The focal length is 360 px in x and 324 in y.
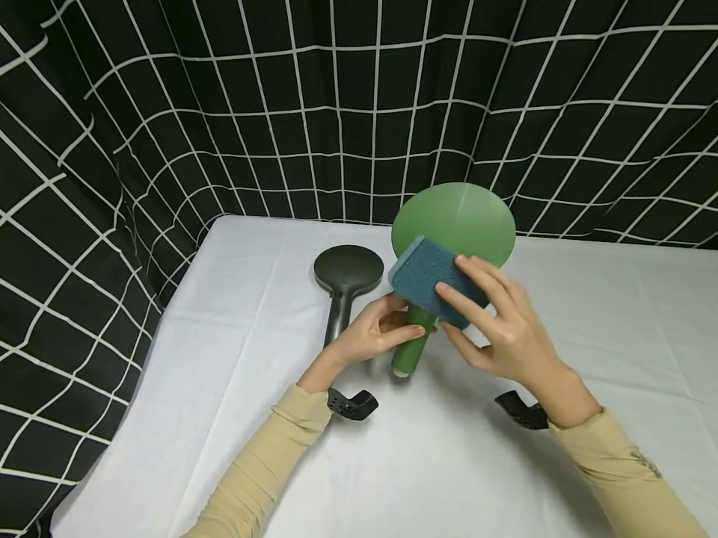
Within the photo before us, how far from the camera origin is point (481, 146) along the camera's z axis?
20.84 inches

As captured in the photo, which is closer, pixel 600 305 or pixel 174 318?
pixel 174 318

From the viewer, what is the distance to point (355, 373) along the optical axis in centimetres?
51.4

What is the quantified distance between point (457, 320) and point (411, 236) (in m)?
0.113

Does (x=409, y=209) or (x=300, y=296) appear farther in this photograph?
(x=300, y=296)

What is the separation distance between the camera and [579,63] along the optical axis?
447mm

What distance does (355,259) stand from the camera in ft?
2.141

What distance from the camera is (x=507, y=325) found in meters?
0.349

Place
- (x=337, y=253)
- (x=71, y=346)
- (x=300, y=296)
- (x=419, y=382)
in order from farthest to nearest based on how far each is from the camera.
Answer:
(x=337, y=253) → (x=300, y=296) → (x=419, y=382) → (x=71, y=346)

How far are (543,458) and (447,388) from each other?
0.422 feet

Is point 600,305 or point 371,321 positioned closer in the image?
point 371,321

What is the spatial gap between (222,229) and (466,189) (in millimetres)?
468

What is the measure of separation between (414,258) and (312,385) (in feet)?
0.638

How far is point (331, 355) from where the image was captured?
16.13 inches

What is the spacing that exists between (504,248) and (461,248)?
43 mm

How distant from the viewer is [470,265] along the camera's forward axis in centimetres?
36.9

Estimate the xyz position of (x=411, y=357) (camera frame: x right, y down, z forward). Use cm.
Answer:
(6.3, 12.2, 45.4)

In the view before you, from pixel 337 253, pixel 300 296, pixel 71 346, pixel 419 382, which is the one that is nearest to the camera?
pixel 71 346

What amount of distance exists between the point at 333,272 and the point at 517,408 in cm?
33.0

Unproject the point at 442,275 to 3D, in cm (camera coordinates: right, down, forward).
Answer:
(8.4, 0.8, 37.8)

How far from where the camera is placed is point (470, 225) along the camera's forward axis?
1.337ft

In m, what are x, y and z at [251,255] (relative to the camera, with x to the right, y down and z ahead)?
(-0.198, -0.028, 0.639)

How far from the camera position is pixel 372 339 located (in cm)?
40.7
